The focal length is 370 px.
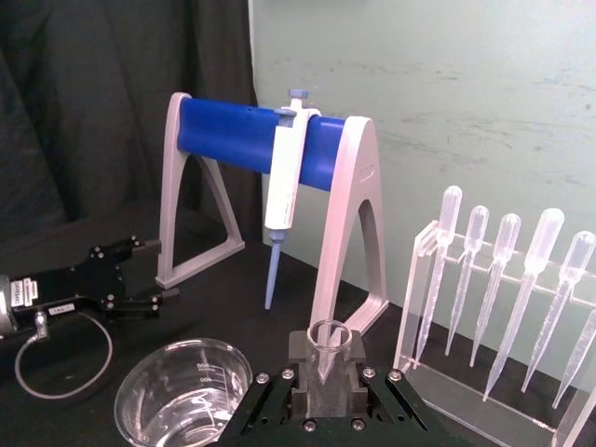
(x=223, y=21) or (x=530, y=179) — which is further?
(x=223, y=21)

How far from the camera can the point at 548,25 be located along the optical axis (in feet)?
1.740

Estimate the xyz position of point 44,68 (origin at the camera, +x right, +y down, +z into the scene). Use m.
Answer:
(-0.458, -0.282, 0.658)

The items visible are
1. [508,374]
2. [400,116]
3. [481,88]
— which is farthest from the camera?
[400,116]

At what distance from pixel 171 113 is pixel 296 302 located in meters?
0.317

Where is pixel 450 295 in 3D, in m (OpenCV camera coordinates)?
(0.341, 0.160, 0.815)

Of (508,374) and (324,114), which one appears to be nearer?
(508,374)

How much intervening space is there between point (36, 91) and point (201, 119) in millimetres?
419

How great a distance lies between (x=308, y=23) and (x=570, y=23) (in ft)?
1.550

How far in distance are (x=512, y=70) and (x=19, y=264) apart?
2.900ft

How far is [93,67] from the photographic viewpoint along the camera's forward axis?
0.705 metres

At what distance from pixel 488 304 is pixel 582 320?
496 millimetres

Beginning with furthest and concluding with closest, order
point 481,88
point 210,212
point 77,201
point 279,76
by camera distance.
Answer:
point 210,212 → point 279,76 → point 77,201 → point 481,88

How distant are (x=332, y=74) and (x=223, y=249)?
44.4 cm

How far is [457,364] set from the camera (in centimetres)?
43.3

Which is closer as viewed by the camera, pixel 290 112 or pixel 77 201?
pixel 290 112

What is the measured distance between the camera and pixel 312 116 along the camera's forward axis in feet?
1.196

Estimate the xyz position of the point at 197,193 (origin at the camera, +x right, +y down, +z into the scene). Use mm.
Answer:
(-262, -82, 967)

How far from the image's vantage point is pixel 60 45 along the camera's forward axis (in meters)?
0.659

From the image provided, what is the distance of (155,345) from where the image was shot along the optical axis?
46.0 cm

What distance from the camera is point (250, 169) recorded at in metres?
0.428

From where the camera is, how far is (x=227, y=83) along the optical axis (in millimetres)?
895

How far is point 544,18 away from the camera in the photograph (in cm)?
53.0
